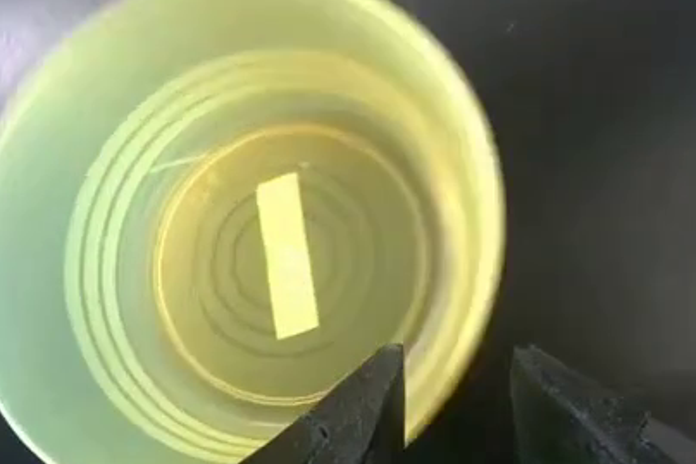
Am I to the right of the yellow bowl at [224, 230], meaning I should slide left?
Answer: Yes.
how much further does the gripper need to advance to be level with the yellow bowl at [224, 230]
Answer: 5.3 cm forward.
